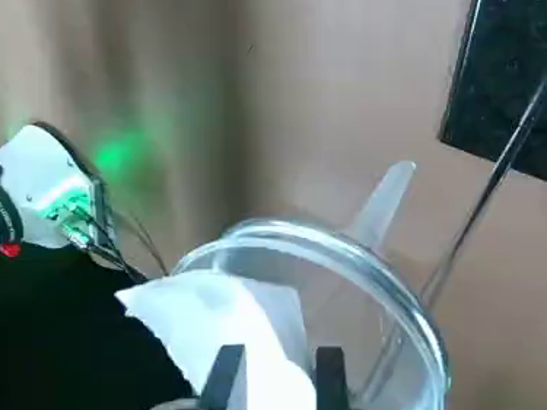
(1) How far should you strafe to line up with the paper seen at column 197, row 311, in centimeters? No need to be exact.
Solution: left: 2
